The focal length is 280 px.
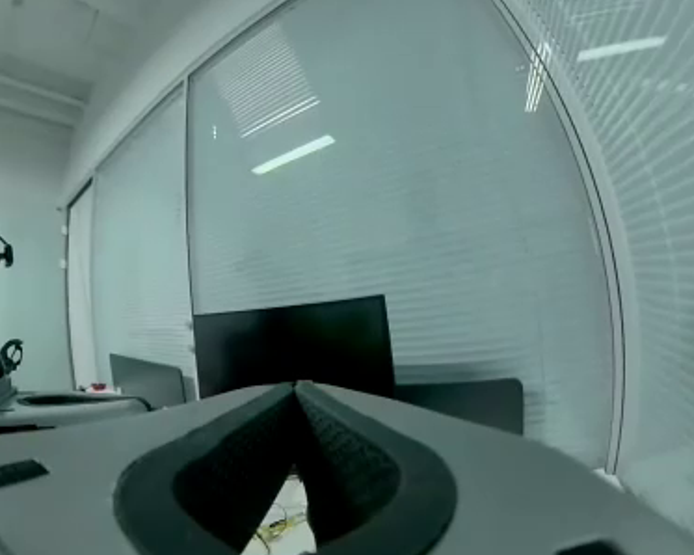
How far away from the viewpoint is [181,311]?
1170 millimetres

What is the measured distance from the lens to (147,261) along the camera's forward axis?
1.35 metres

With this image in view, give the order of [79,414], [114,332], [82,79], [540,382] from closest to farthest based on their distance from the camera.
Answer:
1. [79,414]
2. [540,382]
3. [114,332]
4. [82,79]

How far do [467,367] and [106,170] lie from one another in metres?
2.93

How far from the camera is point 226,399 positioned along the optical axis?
0.301 feet

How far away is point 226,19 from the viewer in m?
1.17

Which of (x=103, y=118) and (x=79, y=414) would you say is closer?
(x=79, y=414)

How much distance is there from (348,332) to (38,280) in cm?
353.3

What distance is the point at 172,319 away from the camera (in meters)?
1.20

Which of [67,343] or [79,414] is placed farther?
[67,343]

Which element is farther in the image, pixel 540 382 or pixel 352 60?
pixel 352 60

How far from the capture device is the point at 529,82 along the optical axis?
583mm

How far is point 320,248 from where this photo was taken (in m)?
0.86

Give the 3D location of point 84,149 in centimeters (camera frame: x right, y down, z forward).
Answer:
(-268.3, -128.8, 194.2)

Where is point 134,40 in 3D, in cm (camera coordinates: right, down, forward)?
(-204.0, -238.0, 171.2)

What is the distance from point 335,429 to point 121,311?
202.3 centimetres

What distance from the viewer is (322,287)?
845 mm

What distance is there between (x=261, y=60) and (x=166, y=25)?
167.2 cm

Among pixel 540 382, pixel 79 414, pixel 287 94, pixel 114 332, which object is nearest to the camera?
pixel 79 414

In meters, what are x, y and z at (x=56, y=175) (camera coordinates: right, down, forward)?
(-3.434, -1.151, 2.129)

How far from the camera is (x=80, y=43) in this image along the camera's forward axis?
4.698ft

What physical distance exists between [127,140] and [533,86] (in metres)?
2.56

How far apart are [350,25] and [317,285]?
98.4 cm
